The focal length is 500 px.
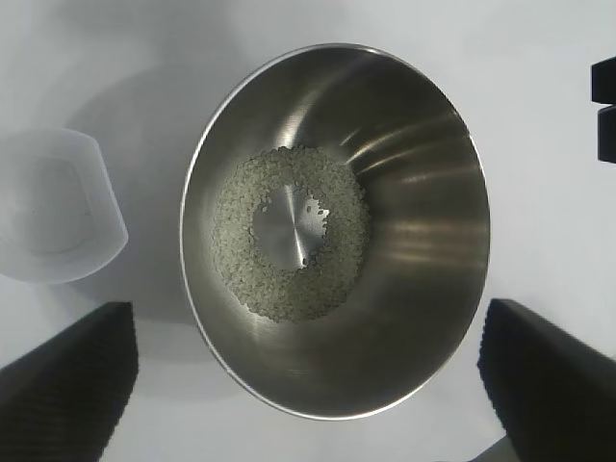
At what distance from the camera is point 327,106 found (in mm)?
341

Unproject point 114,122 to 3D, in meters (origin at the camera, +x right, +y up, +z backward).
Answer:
(-0.128, 0.061, -0.321)

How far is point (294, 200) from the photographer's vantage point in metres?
0.377

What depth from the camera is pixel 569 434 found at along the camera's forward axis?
8.8cm

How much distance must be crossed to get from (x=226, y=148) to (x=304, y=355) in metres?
0.154

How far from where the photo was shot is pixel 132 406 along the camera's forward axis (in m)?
0.327

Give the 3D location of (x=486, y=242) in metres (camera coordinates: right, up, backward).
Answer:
(0.111, -0.015, -0.320)

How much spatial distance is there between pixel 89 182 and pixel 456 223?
0.788ft

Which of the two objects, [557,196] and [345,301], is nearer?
[345,301]

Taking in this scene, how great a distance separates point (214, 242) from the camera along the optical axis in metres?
0.350

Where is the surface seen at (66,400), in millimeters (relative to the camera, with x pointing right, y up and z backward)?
(-45, -34, -92)

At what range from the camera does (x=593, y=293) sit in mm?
539

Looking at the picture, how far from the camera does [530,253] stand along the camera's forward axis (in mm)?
490

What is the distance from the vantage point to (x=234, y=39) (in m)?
0.362

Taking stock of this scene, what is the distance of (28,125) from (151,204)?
8.4 centimetres

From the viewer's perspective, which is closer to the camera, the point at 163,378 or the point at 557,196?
the point at 163,378

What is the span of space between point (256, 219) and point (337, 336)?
10.4cm

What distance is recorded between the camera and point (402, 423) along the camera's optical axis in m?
0.431

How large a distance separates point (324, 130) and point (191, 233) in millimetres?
121

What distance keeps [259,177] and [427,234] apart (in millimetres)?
129

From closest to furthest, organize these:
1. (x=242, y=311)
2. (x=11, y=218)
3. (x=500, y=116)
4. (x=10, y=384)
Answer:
(x=10, y=384), (x=11, y=218), (x=242, y=311), (x=500, y=116)

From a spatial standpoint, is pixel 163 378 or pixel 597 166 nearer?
pixel 163 378

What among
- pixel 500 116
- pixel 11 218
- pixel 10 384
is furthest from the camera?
pixel 500 116
